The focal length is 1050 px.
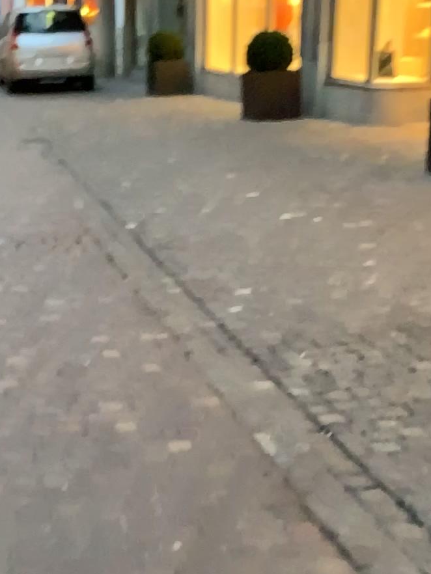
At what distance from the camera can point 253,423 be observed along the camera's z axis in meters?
3.45

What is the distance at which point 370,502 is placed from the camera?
9.53 feet

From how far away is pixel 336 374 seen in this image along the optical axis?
12.9 feet

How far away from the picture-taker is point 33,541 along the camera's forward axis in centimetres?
260

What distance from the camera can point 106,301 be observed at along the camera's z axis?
4936 millimetres

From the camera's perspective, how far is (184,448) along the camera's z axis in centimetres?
321

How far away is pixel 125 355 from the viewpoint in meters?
4.13
